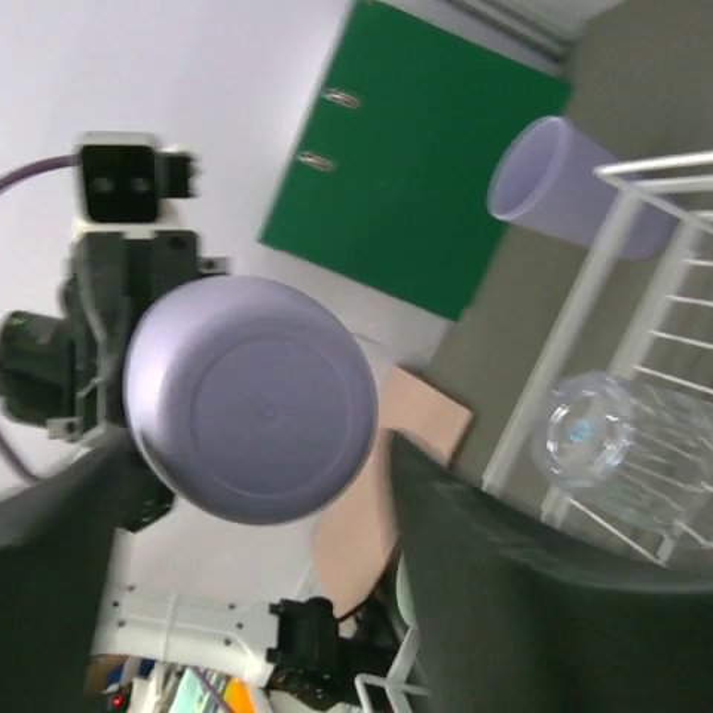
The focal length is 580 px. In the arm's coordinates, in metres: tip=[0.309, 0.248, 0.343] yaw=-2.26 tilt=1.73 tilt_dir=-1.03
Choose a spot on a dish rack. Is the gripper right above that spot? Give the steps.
Dish rack: at (684, 342)
Spot straight below the gripper: (258, 440)
Gap right in the picture ≈ 0.043 m
Gap up in the picture ≈ 0.251 m
Picture right, in the arm's axes = (cos(yaw), sin(yaw)) = (cos(-2.26), sin(-2.26)) = (-0.636, -0.772)
Picture up, in the arm's axes = (-sin(yaw), cos(yaw)) = (0.772, -0.636)
Move = gap right × picture right + gap up × picture up = 0.043 × (-0.636, -0.772) + 0.251 × (0.772, -0.636) = (0.166, -0.193) m
New position = tip + move = (0.309, 0.248) + (0.166, -0.193) = (0.475, 0.055) m
Distance to move = √(0.166² + (-0.193)²) = 0.255 m
Lined up (within 0.02 m)? 0.255 ≥ 0.02, so no
